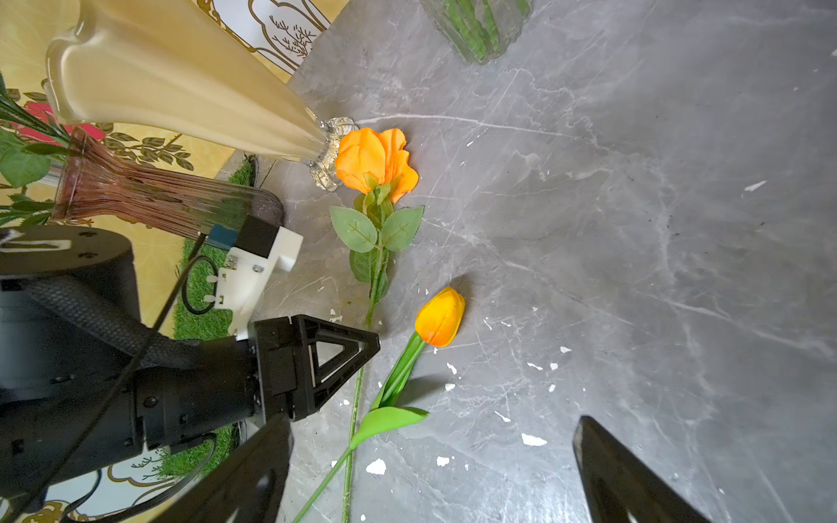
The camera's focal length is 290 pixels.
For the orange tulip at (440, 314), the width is 0.031 metres.
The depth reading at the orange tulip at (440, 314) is 0.228 metres.
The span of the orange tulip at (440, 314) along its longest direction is 0.044 metres.
